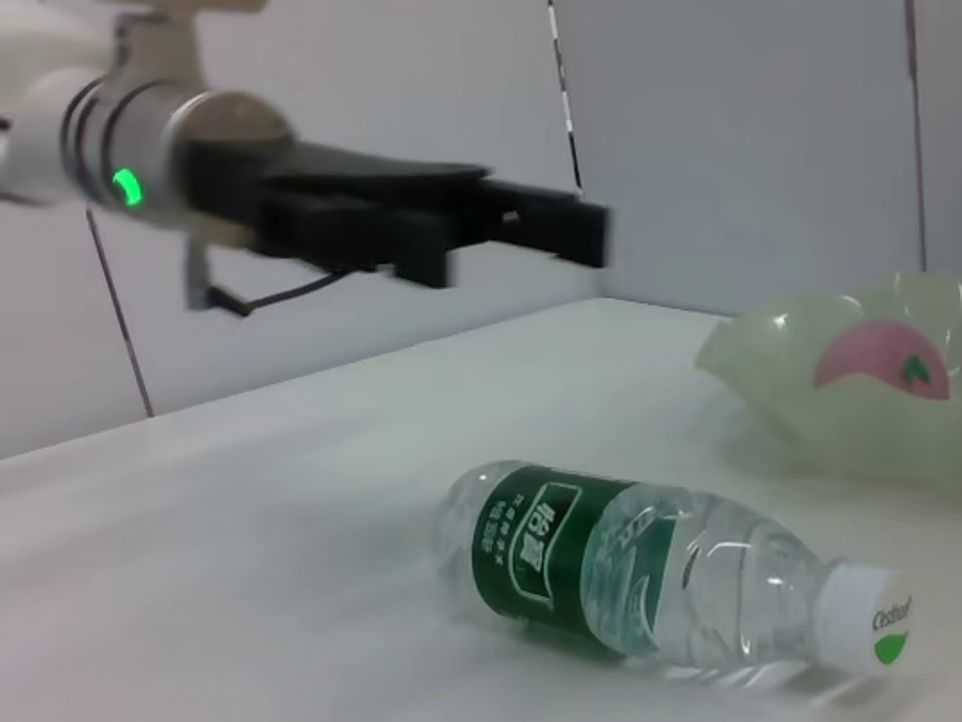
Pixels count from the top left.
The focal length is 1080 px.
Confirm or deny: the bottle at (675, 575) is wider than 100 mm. no
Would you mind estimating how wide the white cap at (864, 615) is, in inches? 1.2 in
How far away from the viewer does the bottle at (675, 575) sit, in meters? 0.342 m
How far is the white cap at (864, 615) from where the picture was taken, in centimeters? 31.2 cm
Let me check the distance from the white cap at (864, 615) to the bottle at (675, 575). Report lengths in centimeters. 6.0 cm
